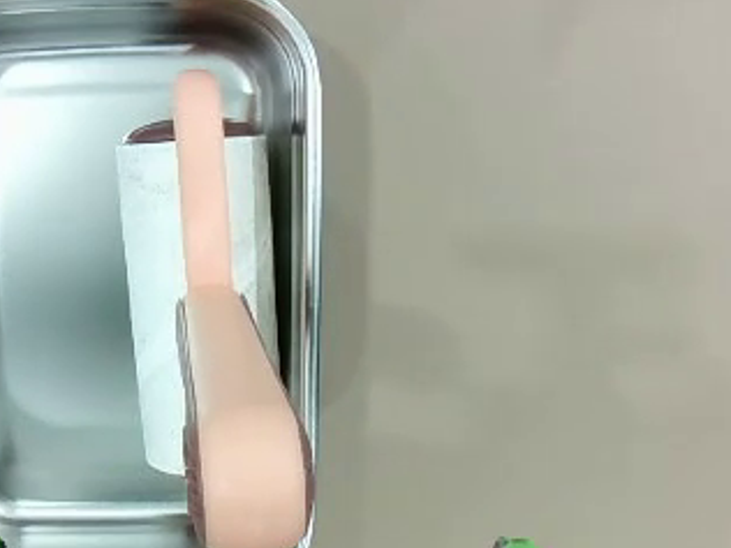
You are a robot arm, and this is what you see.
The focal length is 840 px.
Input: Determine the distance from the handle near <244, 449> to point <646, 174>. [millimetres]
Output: approximately 235 millimetres
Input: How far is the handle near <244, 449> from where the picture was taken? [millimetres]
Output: approximately 119 millimetres
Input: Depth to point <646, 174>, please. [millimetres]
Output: approximately 307 millimetres
